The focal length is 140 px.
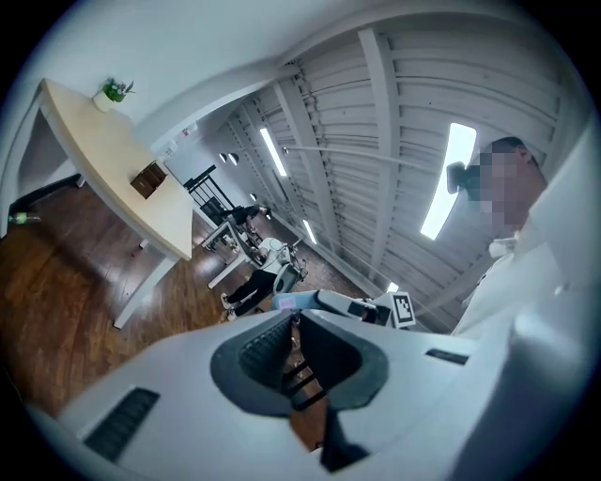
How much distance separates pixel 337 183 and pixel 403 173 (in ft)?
4.635

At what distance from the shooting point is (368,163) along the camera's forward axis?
1.910 metres

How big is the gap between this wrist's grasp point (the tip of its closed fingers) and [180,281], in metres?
1.765

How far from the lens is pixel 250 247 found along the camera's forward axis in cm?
213.2

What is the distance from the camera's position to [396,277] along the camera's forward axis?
320.4cm

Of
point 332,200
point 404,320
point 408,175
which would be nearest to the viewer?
point 404,320

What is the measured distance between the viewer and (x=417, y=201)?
5.420ft

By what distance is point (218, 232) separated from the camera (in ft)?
7.941

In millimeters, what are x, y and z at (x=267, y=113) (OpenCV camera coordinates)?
(-779, -3004, 2651)

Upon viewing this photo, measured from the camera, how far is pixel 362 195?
98.98 inches

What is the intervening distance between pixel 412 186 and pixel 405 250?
139.9 centimetres

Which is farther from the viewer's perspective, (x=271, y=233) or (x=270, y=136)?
(x=271, y=233)

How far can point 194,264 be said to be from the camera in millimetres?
1732

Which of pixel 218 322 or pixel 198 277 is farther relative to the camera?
pixel 198 277

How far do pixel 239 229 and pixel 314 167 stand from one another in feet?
6.169

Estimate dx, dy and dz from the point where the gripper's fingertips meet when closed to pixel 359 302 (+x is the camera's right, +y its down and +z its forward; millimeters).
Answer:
(88, 48, 99)

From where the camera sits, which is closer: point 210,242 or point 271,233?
point 210,242

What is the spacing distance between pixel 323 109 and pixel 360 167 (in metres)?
1.106

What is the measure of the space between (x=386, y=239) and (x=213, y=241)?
3461 millimetres

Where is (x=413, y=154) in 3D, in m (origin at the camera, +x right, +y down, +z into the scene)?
(1.368, -1.025, 1.277)

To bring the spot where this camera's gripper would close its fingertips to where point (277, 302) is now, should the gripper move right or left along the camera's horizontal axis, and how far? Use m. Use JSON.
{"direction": "left", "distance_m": 0.042}

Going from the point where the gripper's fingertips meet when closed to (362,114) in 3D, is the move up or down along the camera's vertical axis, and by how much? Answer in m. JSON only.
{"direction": "up", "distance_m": 1.672}

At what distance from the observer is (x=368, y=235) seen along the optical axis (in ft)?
10.354

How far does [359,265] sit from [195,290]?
421.4 centimetres

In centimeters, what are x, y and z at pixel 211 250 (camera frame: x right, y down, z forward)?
(-180.5, 22.4, 261.6)

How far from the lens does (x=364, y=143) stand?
1.700 meters

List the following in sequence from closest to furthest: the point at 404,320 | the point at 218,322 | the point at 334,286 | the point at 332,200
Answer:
the point at 404,320
the point at 218,322
the point at 332,200
the point at 334,286
